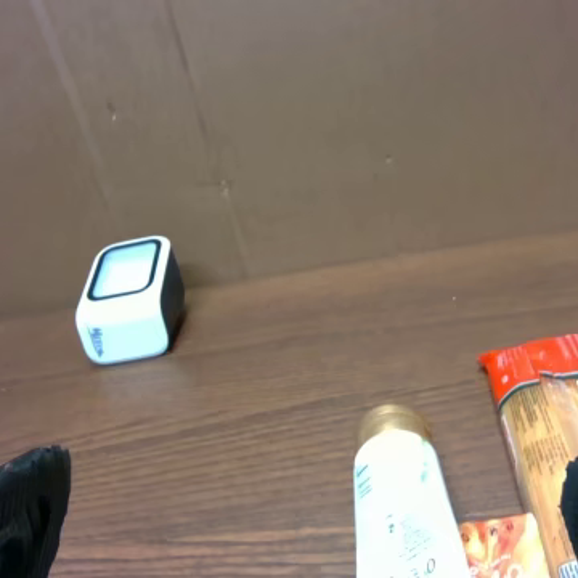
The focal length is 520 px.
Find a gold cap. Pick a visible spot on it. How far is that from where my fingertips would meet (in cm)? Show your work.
Where the fingertips would meet: pixel (315, 478), depth ≈ 9.5 cm
Gold cap: pixel (390, 416), depth ≈ 30.1 cm
Forward = object depth - fingertip depth = 30.1 - 9.5 = 20.6 cm
Right of the fingertips ≈ 4.3 cm
Down from the fingertips ≈ 4.0 cm
Distance = sqrt(forward^2 + right^2 + down^2) = sqrt(20.6^2 + 4.3^2 + 4.0^2) = 21.4 cm
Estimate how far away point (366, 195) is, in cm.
59.6
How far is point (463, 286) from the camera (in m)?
0.527
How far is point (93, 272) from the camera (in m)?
0.555
